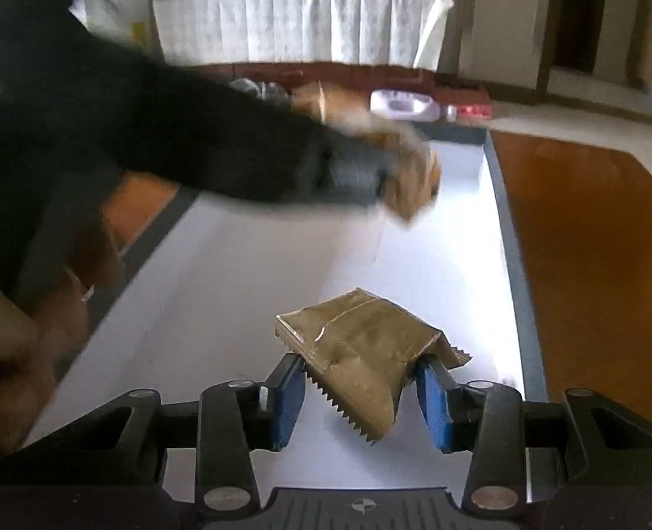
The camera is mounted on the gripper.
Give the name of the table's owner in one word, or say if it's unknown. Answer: Unknown
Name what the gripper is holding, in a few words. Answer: A shiny gold-brown packet
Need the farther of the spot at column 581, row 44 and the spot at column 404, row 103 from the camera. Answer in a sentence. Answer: The spot at column 581, row 44 is the more distant one.
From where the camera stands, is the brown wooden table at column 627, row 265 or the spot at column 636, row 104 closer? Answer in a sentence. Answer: The brown wooden table at column 627, row 265 is closest.
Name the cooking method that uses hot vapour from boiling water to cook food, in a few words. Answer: Steaming
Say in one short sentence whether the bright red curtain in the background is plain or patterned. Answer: The curtain in the background is white, not bright red, and it looks patterned.
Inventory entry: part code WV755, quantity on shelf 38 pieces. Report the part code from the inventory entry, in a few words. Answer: WV755
